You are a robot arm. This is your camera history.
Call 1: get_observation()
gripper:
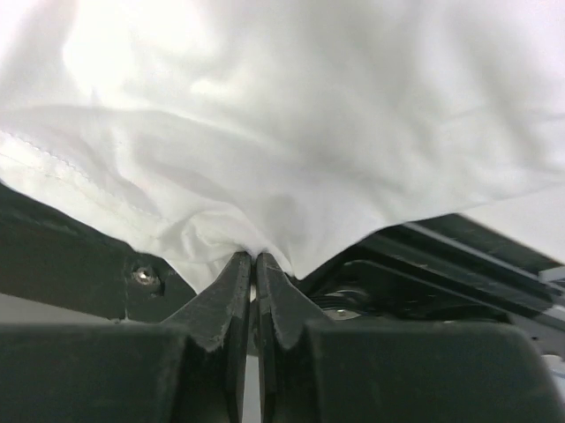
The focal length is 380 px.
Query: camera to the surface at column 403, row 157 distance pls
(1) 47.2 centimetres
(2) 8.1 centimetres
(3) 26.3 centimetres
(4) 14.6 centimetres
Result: 4
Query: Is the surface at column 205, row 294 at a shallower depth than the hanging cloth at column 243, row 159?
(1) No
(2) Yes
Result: 2
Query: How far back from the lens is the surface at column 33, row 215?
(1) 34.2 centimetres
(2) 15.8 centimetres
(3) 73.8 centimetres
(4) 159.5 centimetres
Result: 2
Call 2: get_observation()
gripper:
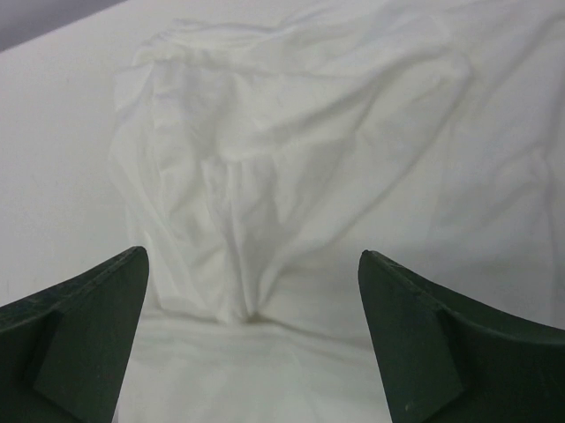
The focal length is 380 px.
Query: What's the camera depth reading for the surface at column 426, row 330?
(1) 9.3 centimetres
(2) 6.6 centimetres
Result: 1
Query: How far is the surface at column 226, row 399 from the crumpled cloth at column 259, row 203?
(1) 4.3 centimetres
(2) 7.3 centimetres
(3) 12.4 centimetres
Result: 3
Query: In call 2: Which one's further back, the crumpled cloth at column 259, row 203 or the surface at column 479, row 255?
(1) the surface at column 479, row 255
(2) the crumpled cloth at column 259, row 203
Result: 2
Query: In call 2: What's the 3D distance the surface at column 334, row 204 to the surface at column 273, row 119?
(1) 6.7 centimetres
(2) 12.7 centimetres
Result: 1
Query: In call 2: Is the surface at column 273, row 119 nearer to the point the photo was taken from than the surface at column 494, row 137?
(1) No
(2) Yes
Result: 1
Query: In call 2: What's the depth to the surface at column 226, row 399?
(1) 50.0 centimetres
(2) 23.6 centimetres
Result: 2
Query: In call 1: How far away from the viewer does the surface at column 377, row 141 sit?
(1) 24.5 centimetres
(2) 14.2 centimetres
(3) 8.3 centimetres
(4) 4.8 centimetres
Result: 2
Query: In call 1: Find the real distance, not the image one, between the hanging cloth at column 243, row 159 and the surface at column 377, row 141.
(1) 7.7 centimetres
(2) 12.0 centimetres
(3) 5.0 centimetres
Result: 3
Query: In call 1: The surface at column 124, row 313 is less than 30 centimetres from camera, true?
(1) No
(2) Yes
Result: 2
